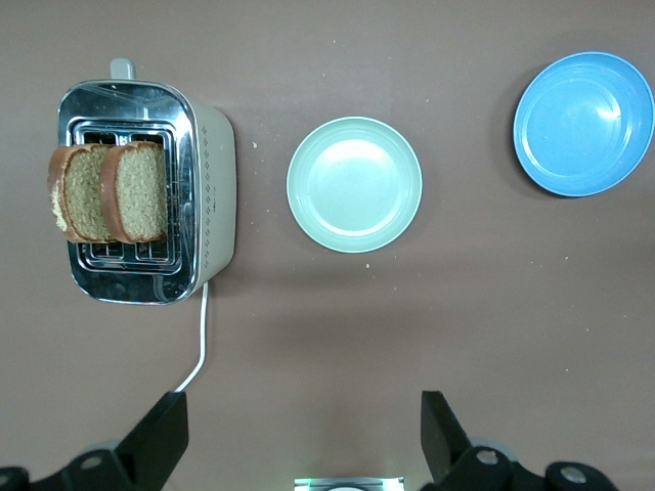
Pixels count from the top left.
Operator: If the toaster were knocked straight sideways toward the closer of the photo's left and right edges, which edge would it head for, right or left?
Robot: Left.
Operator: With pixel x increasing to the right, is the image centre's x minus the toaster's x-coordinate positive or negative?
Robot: Positive.
